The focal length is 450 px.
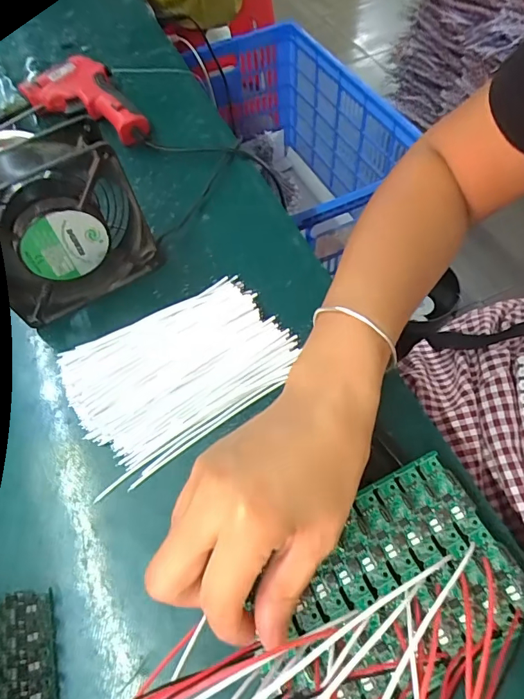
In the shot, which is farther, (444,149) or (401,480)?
(444,149)

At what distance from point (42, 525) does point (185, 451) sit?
102 millimetres

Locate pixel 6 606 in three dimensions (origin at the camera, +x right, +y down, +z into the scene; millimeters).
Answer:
(-138, 139, 242)

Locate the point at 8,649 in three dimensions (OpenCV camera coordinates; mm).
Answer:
(-132, 156, 233)

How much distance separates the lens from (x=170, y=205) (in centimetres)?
42.3

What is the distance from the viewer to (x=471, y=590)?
227 millimetres

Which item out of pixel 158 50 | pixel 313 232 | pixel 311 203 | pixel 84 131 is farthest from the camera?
pixel 311 203

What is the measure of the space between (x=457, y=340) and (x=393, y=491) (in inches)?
9.16

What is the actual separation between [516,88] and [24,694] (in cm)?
43.1

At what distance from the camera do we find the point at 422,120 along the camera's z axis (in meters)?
1.531

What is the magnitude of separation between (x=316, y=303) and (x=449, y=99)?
4.448 ft

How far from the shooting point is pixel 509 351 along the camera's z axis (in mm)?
420

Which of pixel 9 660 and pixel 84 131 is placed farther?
pixel 84 131

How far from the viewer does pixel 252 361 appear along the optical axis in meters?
0.326

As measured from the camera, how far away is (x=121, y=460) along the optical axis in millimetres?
303

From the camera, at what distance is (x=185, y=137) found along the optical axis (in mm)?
465

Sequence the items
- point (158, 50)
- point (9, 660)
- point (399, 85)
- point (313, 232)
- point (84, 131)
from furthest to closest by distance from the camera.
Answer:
point (399, 85)
point (313, 232)
point (158, 50)
point (84, 131)
point (9, 660)

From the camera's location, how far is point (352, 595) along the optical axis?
0.232 m

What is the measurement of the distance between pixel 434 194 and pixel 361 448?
0.201 meters

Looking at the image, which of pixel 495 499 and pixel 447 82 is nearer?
pixel 495 499

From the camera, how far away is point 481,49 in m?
1.166

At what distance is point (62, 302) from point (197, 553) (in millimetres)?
259

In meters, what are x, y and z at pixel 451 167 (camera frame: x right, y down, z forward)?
(0.135, -0.129, 0.319)
